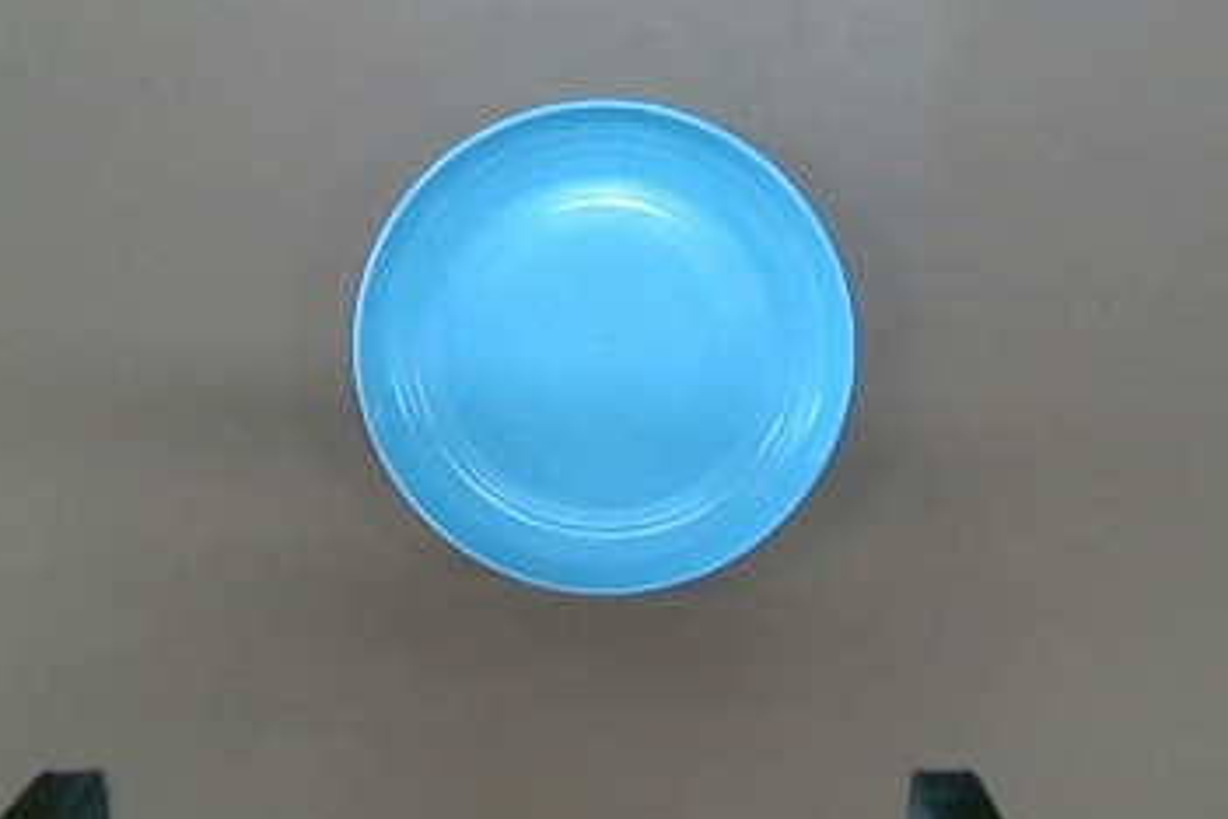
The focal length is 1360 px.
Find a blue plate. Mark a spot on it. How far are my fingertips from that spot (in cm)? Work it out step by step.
Where the fingertips would meet: pixel (513, 801), depth ≈ 16.4 cm
Blue plate: pixel (607, 306), depth ≈ 55.1 cm
Forward = object depth − fingertip depth = 55.1 − 16.4 = 38.7 cm
Right of the fingertips ≈ 1.4 cm
Down from the fingertips ≈ -5.5 cm
Distance = √(forward² + right² + down²) = √(38.7² + 1.4² + (-5.5)²) = 39.1 cm
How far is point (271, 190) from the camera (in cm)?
55.3
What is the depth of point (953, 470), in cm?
56.2
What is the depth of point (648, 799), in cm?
58.0
